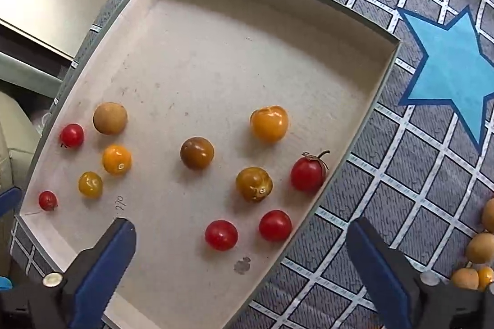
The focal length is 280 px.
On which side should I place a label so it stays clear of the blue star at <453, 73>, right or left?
Left
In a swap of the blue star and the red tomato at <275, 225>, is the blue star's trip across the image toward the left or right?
Left
